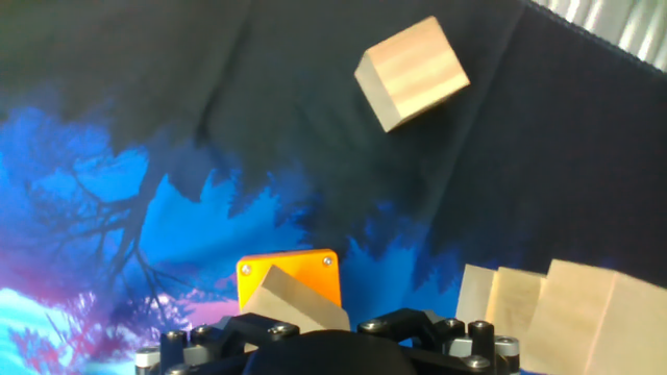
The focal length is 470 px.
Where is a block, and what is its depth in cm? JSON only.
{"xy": [411, 74], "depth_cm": 36.0}
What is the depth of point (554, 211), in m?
0.428
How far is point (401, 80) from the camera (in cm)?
35.9
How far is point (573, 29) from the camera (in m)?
0.440
